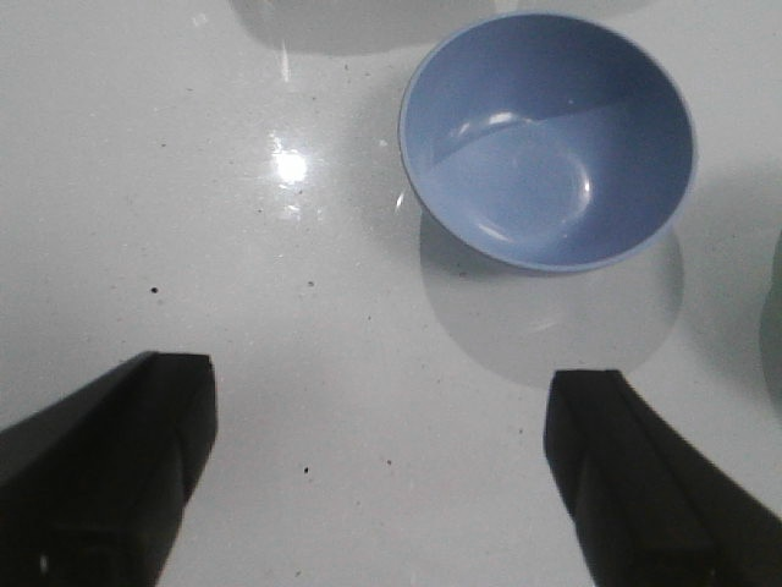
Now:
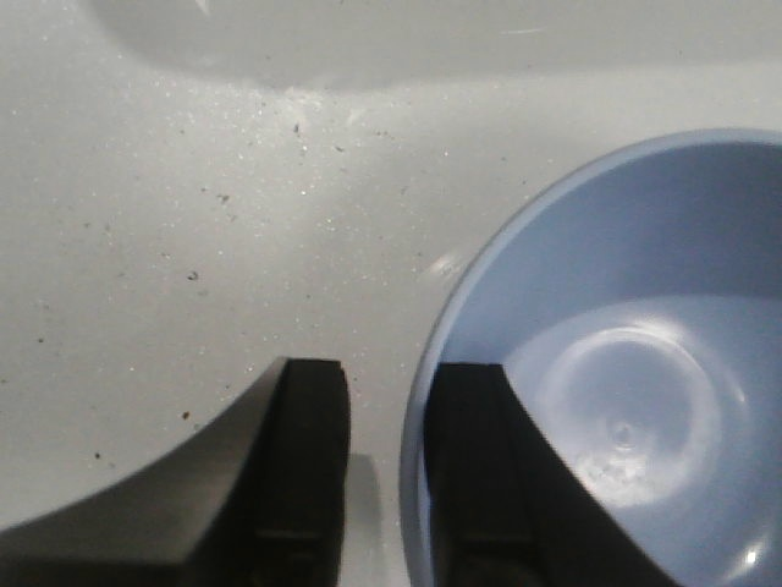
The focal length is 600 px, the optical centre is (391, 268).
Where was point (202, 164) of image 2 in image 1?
[300, 86]
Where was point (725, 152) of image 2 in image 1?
[522, 25]
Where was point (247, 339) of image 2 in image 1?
[326, 158]
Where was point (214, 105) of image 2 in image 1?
[304, 62]
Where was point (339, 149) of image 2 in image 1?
[364, 76]
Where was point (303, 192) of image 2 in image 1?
[348, 95]
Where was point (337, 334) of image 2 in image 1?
[369, 154]
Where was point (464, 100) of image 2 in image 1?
[424, 50]
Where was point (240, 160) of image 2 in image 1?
[317, 84]
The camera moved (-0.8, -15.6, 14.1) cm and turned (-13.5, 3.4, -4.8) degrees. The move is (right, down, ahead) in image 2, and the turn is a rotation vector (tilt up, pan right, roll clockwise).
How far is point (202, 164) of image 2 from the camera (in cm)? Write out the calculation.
In image 1: (300, 86)
Lens distortion: small
Without the rotation = (300, 86) rotated by (13.5, -3.4, 4.8) degrees = (275, -97)
Disparity in y = -97 - 164 = -261 px
Pixels from centre = -97 - 268 = -365 px
Depth = (focal length × move down - pixels from centre × move ahead) / disparity = (600 × (-15.6) - (-365) × 14.1) / (-261) = (-9360 - (-5146.5)) / (-261) = -4213.5 / (-261) = 16.1 cm
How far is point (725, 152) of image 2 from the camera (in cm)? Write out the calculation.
In image 1: (522, 25)
Lens distortion: small
Without the rotation = (522, 25) rotated by (13.5, -3.4, 4.8) degrees = (529, -143)
Disparity in y = -143 - 152 = -295 px
Pixels from centre = -143 - 268 = -411 px
Depth = (focal length × move down - pixels from centre × move ahead) / disparity = (600 × (-15.6) - (-411) × 14.1) / (-295) = (-9360 - (-5795.1)) / (-295) = -3564.9 / (-295) = 12.1 cm
